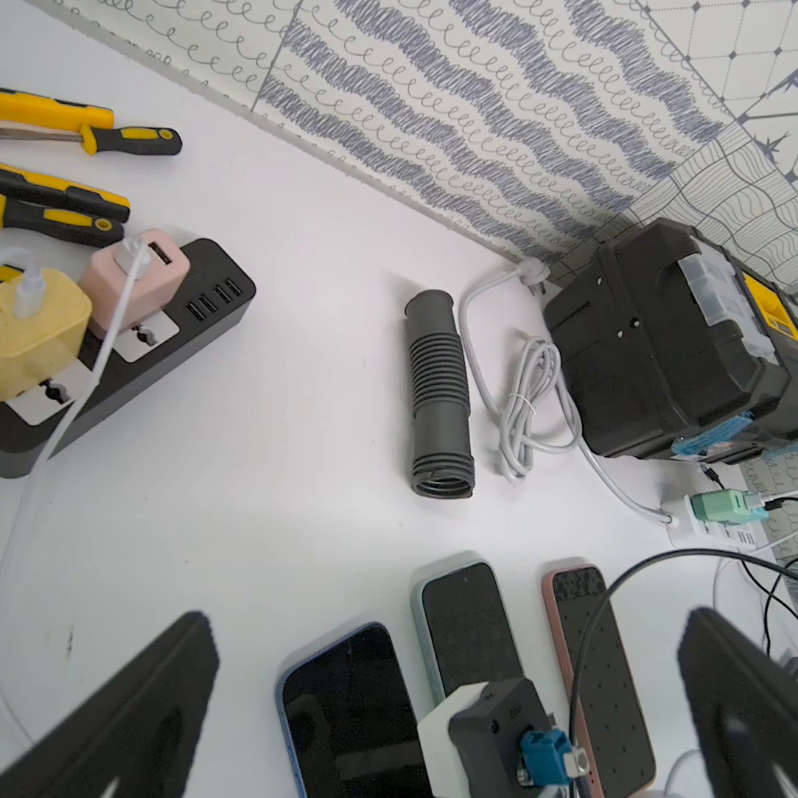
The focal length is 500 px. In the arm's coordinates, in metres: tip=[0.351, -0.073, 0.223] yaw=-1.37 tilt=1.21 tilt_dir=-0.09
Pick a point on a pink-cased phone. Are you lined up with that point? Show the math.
Pink-cased phone: pixel (597, 684)
Spot straight below the gripper: (178, 707)
Gap right in the picture ≈ 0.286 m
Gap up in the picture ≈ 0.022 m
Picture right, in the arm's axes = (cos(yaw), sin(yaw)) = (cos(-1.37), sin(-1.37)) = (0.199, -0.980)
Picture up, in the arm's axes = (-sin(yaw), cos(yaw)) = (0.980, 0.199)
Move = gap right · picture right + gap up · picture up = 0.286 · (0.199, -0.980) + 0.022 · (0.980, 0.199) = (0.078, -0.276) m
Target = tip + move = (0.351, -0.073) + (0.078, -0.276) = (0.429, -0.349) m
Length of the move = √(0.078² + (-0.276)²) = 0.287 m
Lined up (within 0.02 m)? 0.287 ≥ 0.02, so no
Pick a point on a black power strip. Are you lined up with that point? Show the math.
Black power strip: pixel (96, 354)
Spot straight below the gripper: (178, 707)
Gap right in the picture ≈ -0.086 m
Gap up in the picture ≈ 0.133 m
Picture right, in the arm's axes = (cos(yaw), sin(yaw)) = (cos(-1.37), sin(-1.37)) = (0.199, -0.980)
Picture up, in the arm's axes = (-sin(yaw), cos(yaw)) = (0.980, 0.199)
Move = gap right · picture right + gap up · picture up = -0.086 · (0.199, -0.980) + 0.133 · (0.980, 0.199) = (0.113, 0.111) m
Target = tip + move = (0.351, -0.073) + (0.113, 0.111) = (0.464, 0.038) m
Length of the move = √(0.113² + 0.111²) = 0.158 m
Lined up (within 0.02 m)? 0.158 ≥ 0.02, so no
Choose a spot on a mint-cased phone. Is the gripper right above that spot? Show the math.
Mint-cased phone: pixel (471, 637)
Spot straight below the gripper: (178, 707)
Gap right in the picture ≈ 0.167 m
Gap up in the picture ≈ 0.042 m
Picture right, in the arm's axes = (cos(yaw), sin(yaw)) = (cos(-1.37), sin(-1.37)) = (0.199, -0.980)
Picture up, in the arm's axes = (-sin(yaw), cos(yaw)) = (0.980, 0.199)
Move = gap right · picture right + gap up · picture up = 0.167 · (0.199, -0.980) + 0.042 · (0.980, 0.199) = (0.074, -0.155) m
Target = tip + move = (0.351, -0.073) + (0.074, -0.155) = (0.425, -0.228) m
Length of the move = √(0.074² + (-0.155)²) = 0.172 m
Lined up (within 0.02 m)? 0.172 ≥ 0.02, so no
